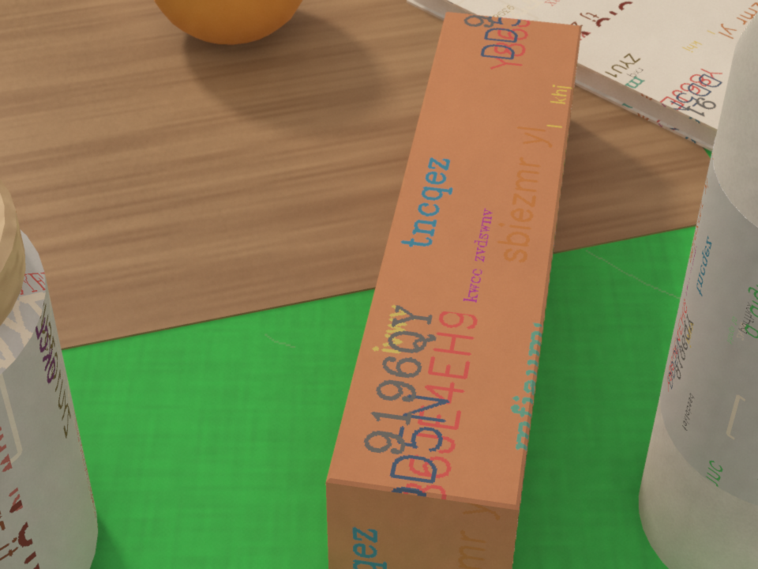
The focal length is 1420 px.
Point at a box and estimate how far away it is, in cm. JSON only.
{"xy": [458, 309], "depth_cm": 36.7}
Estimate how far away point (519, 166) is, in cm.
40.9
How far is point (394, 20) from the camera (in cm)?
53.1
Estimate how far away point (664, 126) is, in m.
0.48
